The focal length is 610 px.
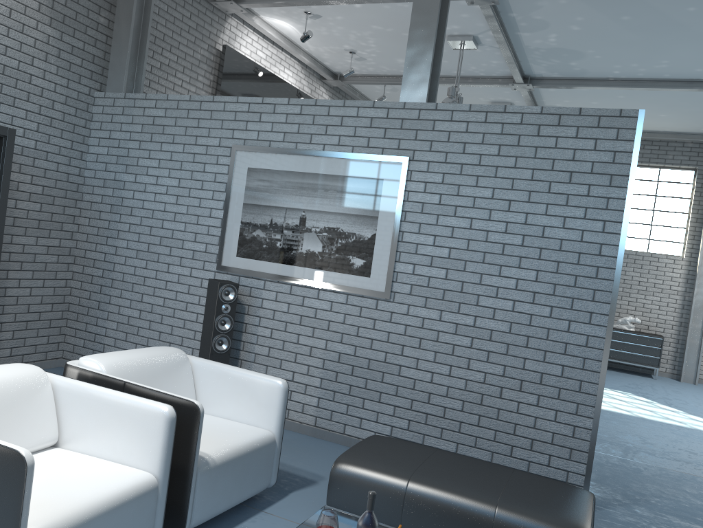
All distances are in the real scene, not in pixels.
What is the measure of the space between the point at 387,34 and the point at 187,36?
7.66 ft

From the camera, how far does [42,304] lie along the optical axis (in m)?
5.27

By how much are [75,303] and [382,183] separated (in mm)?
3084

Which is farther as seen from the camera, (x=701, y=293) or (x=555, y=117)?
(x=701, y=293)

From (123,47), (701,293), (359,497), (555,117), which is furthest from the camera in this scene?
(701,293)

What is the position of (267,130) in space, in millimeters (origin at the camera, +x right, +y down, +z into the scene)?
(-657, -1042, 4753)

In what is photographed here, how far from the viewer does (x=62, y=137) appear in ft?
17.1

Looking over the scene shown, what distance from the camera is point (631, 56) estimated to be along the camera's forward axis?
6.92 meters

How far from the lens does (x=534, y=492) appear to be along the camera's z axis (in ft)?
9.92

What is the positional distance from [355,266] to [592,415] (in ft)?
6.06

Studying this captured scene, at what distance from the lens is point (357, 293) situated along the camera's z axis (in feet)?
14.4

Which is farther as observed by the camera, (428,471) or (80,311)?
(80,311)

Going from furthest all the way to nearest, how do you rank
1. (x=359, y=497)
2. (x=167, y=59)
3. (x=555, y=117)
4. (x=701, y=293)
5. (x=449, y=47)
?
(x=701, y=293), (x=449, y=47), (x=167, y=59), (x=555, y=117), (x=359, y=497)

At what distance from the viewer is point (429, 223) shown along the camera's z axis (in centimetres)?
422

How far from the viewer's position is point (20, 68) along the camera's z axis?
4794mm

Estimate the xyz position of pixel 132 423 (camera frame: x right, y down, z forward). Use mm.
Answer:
(-941, 685, 2611)

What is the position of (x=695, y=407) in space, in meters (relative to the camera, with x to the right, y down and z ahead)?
(4.39, 1.83, 7.77)

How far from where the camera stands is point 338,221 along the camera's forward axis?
4.48 metres

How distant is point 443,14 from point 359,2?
1935 millimetres

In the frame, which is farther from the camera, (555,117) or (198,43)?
(198,43)

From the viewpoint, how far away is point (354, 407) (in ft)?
14.4

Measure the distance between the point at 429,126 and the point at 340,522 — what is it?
2723mm

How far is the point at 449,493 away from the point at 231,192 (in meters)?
2.92
